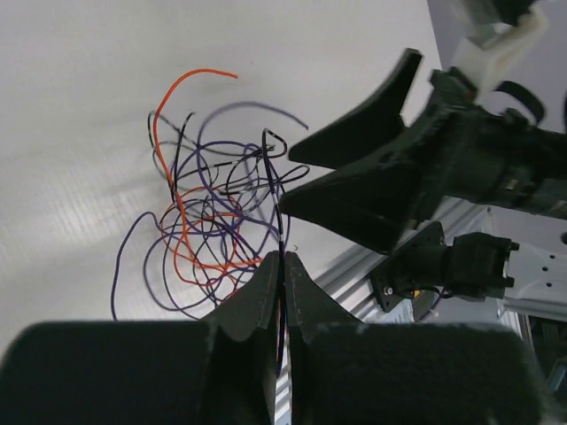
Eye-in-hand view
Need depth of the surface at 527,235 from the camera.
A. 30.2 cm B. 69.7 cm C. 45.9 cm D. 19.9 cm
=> B. 69.7 cm
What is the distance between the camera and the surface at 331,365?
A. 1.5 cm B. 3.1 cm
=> B. 3.1 cm
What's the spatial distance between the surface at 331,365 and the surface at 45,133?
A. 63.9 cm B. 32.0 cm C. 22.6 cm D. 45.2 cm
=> B. 32.0 cm
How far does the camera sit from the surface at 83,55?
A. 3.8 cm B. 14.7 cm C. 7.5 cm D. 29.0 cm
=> D. 29.0 cm
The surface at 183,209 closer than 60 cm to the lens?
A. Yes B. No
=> A. Yes
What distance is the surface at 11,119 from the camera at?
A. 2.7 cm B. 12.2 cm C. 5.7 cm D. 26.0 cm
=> D. 26.0 cm
